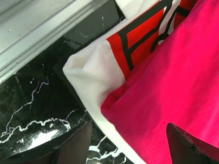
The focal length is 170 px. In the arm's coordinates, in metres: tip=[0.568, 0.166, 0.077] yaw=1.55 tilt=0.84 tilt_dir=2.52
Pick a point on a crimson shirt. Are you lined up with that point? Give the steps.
Crimson shirt: pixel (197, 81)
Spot straight below the gripper: (123, 124)
Offset right in the picture ≈ 0.067 m
Offset up in the picture ≈ 0.038 m
Picture right, in the arm's axes = (cos(yaw), sin(yaw)) = (cos(1.55), sin(1.55)) = (0.021, 1.000)
Picture up, in the arm's axes = (-sin(yaw), cos(yaw)) = (-1.000, 0.021)
Move = offset right * picture right + offset up * picture up = 0.067 * (0.021, 1.000) + 0.038 * (-1.000, 0.021) = (-0.037, 0.068) m
Goal = tip + move = (0.568, 0.166) + (-0.037, 0.068) = (0.531, 0.234) m
Distance to move = sqrt((-0.037)^2 + 0.068^2) = 0.077 m
Lined up (within 0.02 m)? 0.077 >= 0.02, so no
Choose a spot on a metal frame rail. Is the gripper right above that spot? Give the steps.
Metal frame rail: pixel (37, 27)
Spot straight below the gripper: (123, 124)
Offset right in the picture ≈ -0.059 m
Offset up in the picture ≈ 0.083 m
Picture right, in the arm's axes = (cos(yaw), sin(yaw)) = (cos(1.55), sin(1.55)) = (0.021, 1.000)
Picture up, in the arm's axes = (-sin(yaw), cos(yaw)) = (-1.000, 0.021)
Move = offset right * picture right + offset up * picture up = -0.059 * (0.021, 1.000) + 0.083 * (-1.000, 0.021) = (-0.084, -0.057) m
Goal = tip + move = (0.568, 0.166) + (-0.084, -0.057) = (0.484, 0.109) m
Distance to move = sqrt((-0.084)^2 + (-0.057)^2) = 0.102 m
Lined up (within 0.02 m)? 0.102 >= 0.02, so no
